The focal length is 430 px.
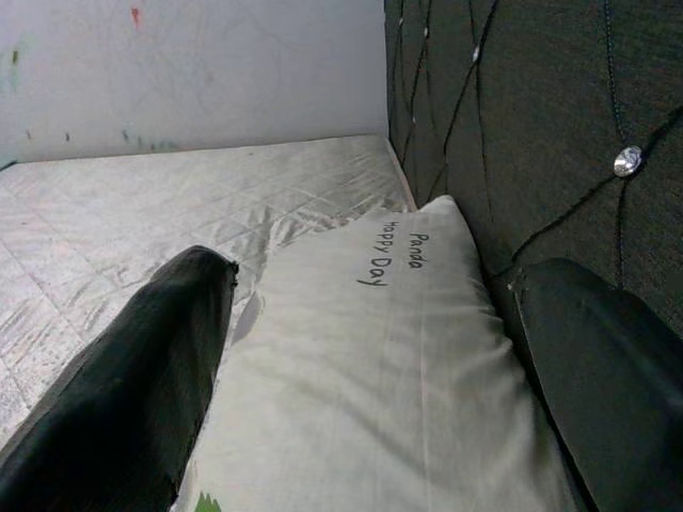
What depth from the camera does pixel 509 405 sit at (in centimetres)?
32.6

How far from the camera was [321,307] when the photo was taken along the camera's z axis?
42.4cm

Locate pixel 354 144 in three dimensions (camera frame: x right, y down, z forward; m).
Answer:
(0.030, -0.301, 1.234)

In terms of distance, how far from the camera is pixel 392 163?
3.612 feet

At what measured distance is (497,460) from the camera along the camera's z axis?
285mm

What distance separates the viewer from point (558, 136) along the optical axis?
0.331 m

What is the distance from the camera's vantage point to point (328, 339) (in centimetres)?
38.5

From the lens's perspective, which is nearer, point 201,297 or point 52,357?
point 201,297

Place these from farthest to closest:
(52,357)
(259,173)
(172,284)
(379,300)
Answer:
(259,173) > (52,357) > (379,300) > (172,284)

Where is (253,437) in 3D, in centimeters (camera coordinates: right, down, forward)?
(-6.9, 14.2, 33.2)

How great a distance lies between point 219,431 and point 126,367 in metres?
0.339

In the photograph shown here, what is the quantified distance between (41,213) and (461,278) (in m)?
1.022

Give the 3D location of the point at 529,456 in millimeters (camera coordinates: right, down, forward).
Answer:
(123, 136, 291)

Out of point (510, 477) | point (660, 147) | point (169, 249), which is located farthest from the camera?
point (169, 249)

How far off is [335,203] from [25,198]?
2.665 feet

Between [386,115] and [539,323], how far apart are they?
4.103 ft

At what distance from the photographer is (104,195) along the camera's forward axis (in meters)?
1.092

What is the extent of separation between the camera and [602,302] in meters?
0.077

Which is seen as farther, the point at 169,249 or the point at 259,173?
the point at 259,173

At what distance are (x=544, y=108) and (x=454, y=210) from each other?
242mm

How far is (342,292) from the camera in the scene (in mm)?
436

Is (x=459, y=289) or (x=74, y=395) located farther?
(x=459, y=289)

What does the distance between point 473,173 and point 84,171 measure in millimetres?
1162
